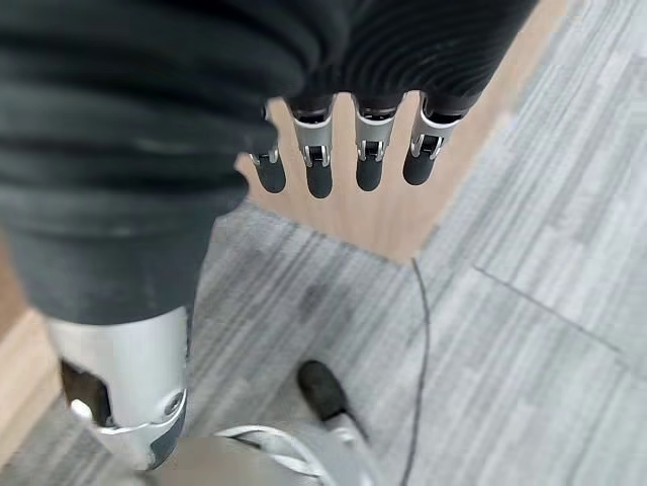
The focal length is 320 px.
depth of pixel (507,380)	23.5 inches
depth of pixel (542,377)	23.5 inches
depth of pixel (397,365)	24.1 inches
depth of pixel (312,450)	10.6 inches
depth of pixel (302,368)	23.5 inches
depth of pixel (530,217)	26.1 inches
